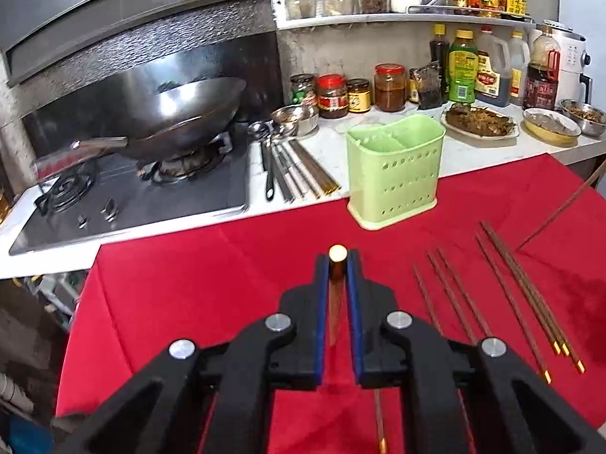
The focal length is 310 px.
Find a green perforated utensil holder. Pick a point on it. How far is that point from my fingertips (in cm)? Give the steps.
Where the fingertips would meet: at (332, 269), depth ≈ 13.1 cm
Green perforated utensil holder: at (396, 173), depth ≈ 42.8 cm
Ahead = object depth − fingertip depth = 42.8 − 13.1 = 29.7 cm
Right of the fingertips ≈ 8.9 cm
Down from the fingertips ≈ -5.9 cm
Straight-line distance = √(ahead² + right² + down²) = √(29.7² + 8.9² + (-5.9)²) = 31.6 cm
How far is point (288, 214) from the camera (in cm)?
51.6
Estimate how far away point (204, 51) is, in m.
0.725
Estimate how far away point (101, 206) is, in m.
0.563
